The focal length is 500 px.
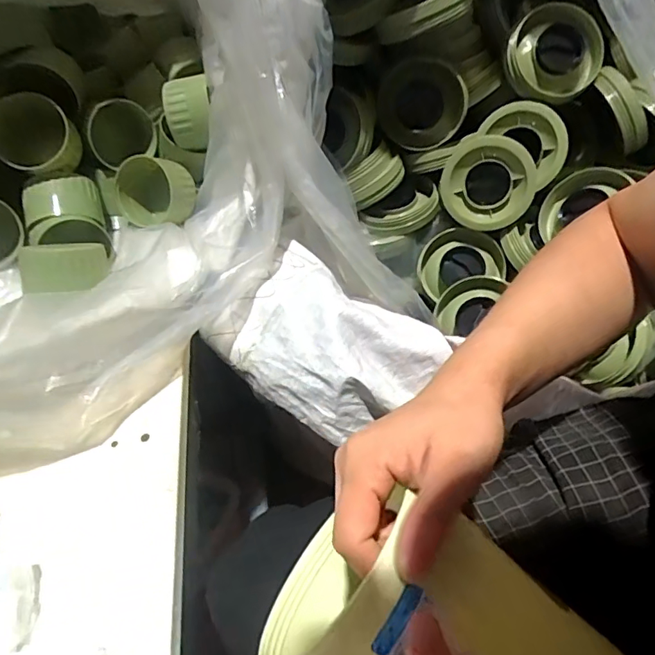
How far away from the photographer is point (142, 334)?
578mm

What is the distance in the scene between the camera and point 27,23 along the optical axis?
65.7cm

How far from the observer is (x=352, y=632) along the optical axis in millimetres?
231

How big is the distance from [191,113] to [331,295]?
33.5 cm

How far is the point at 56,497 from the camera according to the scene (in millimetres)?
495

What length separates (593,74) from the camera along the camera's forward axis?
2.408ft

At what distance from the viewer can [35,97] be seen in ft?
2.127

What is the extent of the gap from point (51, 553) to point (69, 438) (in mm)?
110

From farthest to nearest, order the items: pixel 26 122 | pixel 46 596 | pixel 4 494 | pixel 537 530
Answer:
pixel 26 122 > pixel 4 494 > pixel 46 596 > pixel 537 530

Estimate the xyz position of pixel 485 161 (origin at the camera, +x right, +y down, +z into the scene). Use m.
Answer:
(0.236, -0.248, 0.753)

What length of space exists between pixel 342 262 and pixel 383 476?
496 millimetres

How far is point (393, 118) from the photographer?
0.765 meters

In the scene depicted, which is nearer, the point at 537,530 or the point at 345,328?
the point at 537,530

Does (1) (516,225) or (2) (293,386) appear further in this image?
(1) (516,225)

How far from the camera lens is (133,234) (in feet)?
2.272

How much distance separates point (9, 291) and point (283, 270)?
1.143ft

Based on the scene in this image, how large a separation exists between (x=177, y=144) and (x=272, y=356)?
0.353m

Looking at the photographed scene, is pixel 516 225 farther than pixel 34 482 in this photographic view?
Yes

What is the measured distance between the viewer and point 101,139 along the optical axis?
2.491ft

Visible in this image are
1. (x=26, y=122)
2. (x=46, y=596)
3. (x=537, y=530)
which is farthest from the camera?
(x=26, y=122)

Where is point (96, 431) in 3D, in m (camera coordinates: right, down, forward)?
(-0.241, 0.109, 0.526)

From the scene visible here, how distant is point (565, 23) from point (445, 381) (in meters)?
0.681

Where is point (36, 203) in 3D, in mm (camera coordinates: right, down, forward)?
(-394, -168, 684)
